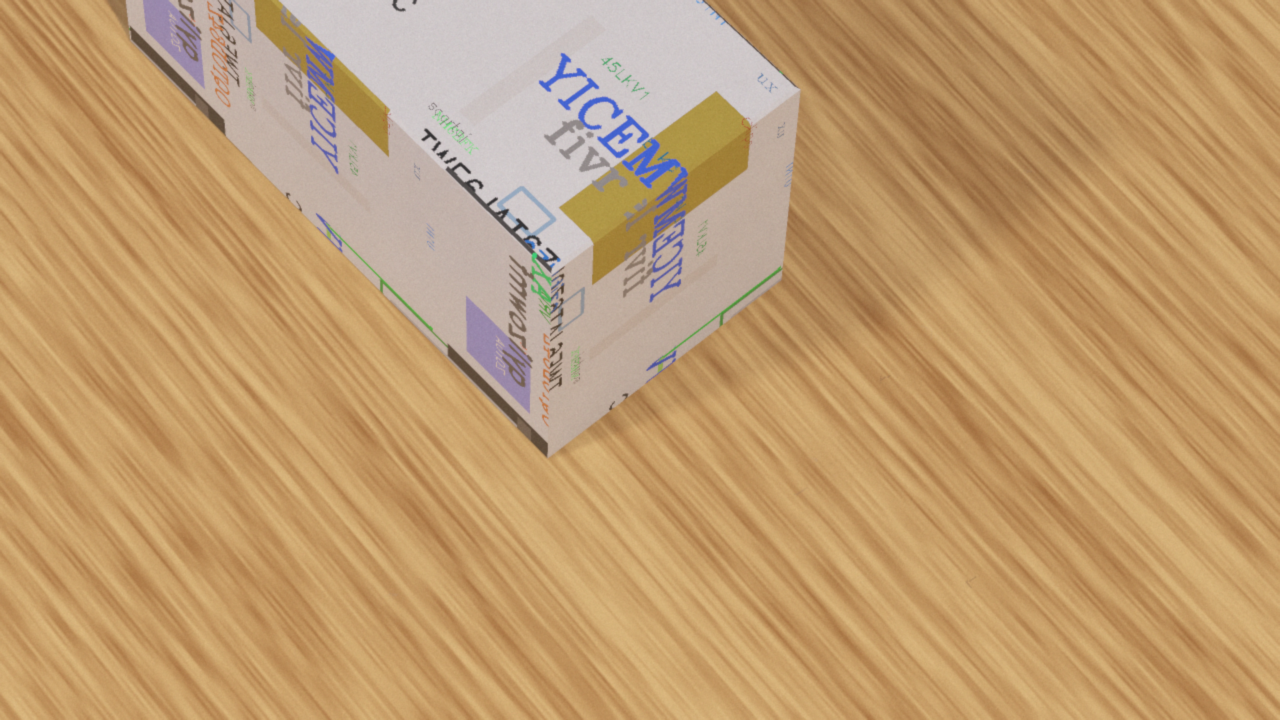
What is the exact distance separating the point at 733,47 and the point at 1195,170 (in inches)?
4.76

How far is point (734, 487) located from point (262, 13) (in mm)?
129

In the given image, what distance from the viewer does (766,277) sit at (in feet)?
3.105

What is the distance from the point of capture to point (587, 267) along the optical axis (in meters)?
0.881

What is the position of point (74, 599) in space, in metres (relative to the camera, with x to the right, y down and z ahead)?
(-0.108, 0.046, 0.914)

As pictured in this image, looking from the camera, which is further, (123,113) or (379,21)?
(123,113)

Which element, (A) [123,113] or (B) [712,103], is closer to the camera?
(B) [712,103]

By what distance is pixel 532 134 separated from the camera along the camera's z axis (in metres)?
0.886

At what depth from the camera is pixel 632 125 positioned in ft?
2.912

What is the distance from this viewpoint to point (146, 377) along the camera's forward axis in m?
0.939

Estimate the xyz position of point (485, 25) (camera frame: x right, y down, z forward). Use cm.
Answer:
(-2.9, -6.3, 89.8)

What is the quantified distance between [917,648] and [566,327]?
0.092m

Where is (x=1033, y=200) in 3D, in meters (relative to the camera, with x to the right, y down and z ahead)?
(0.079, -0.032, 0.965)

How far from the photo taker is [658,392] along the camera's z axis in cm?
94.0

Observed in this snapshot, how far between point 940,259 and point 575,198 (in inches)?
4.19

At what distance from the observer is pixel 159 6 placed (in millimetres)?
951

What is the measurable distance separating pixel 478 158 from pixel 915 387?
0.111 meters

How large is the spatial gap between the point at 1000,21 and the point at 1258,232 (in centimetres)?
7.1

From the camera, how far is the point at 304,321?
3.104 ft

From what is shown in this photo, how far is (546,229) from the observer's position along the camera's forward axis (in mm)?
876
